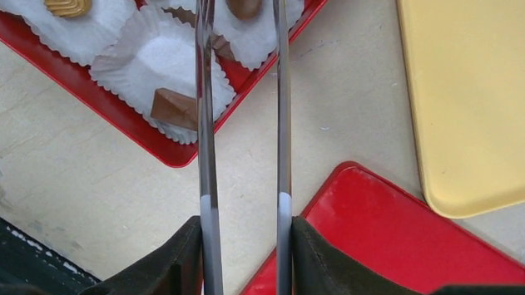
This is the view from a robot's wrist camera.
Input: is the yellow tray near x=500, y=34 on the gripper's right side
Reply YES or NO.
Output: YES
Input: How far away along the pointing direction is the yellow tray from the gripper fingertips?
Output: 6.2 inches
